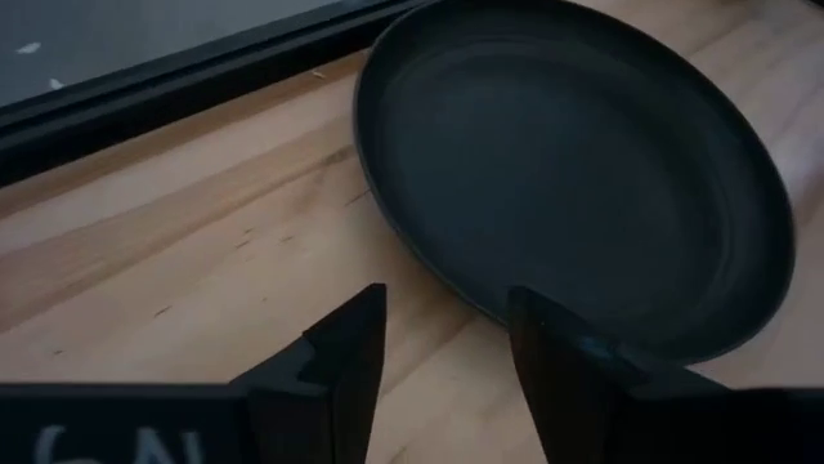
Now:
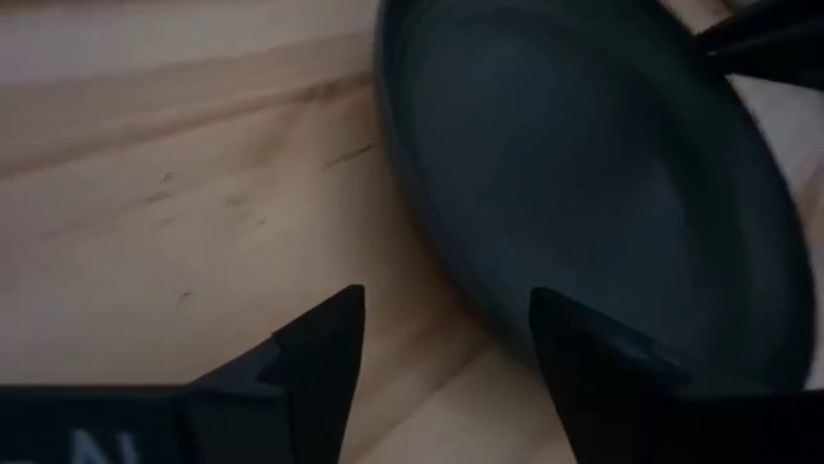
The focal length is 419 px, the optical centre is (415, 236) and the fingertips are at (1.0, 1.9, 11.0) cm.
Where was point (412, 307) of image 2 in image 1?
[413, 291]
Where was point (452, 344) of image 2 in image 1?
[447, 315]
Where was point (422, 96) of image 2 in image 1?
[404, 145]
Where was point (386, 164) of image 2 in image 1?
[376, 203]
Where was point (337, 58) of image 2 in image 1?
[342, 134]
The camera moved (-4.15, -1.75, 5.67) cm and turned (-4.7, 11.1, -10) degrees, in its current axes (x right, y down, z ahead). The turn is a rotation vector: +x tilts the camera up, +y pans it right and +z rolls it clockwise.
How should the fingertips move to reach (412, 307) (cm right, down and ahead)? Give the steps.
In image 1: (413, 291)
Lens distortion: small
Without the rotation = (413, 291) rotated by (4.7, -11.1, 10) degrees = (325, 249)
Parallax in x = 325 - 412 = -87 px
Pixels from centre = 325 - 415 = -90 px
Depth = (focal length × move right - pixels from centre × move ahead) / parallax = (419 × (-4.15) - (-90) × 5.67) / (-87) = (-1738.85 - (-510.3)) / (-87) = -1228.55 / (-87) = 14.1 cm
Right of the camera = (x - centre x) × depth / focal length = (412 - 415) × 14.1 / 419 = -0.1 cm
Down from the camera = (y - centre y) × depth / focal length = (307 - 236) × 14.1 / 419 = 2.4 cm
From the fingertips = (right, down, depth) - fingertips = (-0.1, 2.4, 14.1) - (1.0, 1.9, 11.0) = (-1.1, 0.5, 3.1) cm
Would the fingertips close on that exact spot? no
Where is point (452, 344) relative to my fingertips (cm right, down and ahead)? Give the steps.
In image 1: (447, 315)
Lens distortion: small
Without the rotation = (447, 315) rotated by (4.7, -11.1, 10) degrees = (355, 278)
Parallax in x = 355 - 452 = -97 px
Pixels from centre = 355 - 415 = -60 px
Depth = (focal length × move right - pixels from centre × move ahead) / parallax = (419 × (-4.15) - (-60) × 5.67) / (-97) = (-1738.85 - (-340.2)) / (-97) = -1398.65 / (-97) = 14.4 cm
Right of the camera = (x - centre x) × depth / focal length = (452 - 415) × 14.4 / 419 = 1.3 cm
Down from the camera = (y - centre y) × depth / focal length = (344 - 236) × 14.4 / 419 = 3.7 cm
From the fingertips = (right, down, depth) - fingertips = (1.3, 3.7, 14.4) - (1.0, 1.9, 11.0) = (0.3, 1.8, 3.4) cm
Would the fingertips close on that exact spot? no
